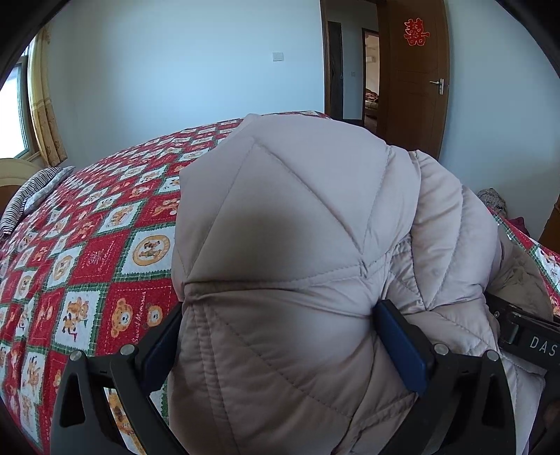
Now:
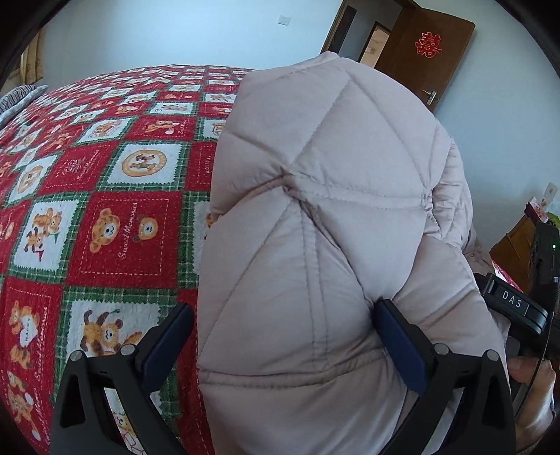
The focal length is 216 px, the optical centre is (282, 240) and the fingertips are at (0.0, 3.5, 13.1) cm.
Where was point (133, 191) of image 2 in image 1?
[142, 281]
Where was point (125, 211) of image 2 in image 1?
[136, 301]
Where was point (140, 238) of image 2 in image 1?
[148, 325]
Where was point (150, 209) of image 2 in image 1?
[156, 297]
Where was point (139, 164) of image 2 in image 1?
[147, 252]
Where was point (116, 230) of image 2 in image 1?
[130, 318]
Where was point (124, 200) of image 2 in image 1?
[135, 290]
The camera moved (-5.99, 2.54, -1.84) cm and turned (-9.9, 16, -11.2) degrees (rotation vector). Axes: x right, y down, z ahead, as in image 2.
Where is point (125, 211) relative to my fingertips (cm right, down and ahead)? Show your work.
Match in image 1: (136, 301)
Lens distortion: too large to triangulate
Depth by eye ≈ 15.1 cm
Right of the camera ≈ -13.7 cm
Down from the camera ≈ -2.5 cm
Offset = (right, down, depth) - fingertips = (-13.7, -2.5, 15.1) - (0.0, 3.5, 13.1) = (-13.7, -6.0, 2.0) cm
Between the fingers? no
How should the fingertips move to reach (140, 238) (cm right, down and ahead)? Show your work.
Match in image 1: (148, 325)
Lens distortion: too large to triangulate
Depth by eye ≈ 14.3 cm
Right of the camera ≈ -11.2 cm
Down from the camera ≈ -0.2 cm
Offset = (right, down, depth) - fingertips = (-11.2, -0.2, 14.3) - (0.0, 3.5, 13.1) = (-11.2, -3.7, 1.2) cm
Between the fingers? no
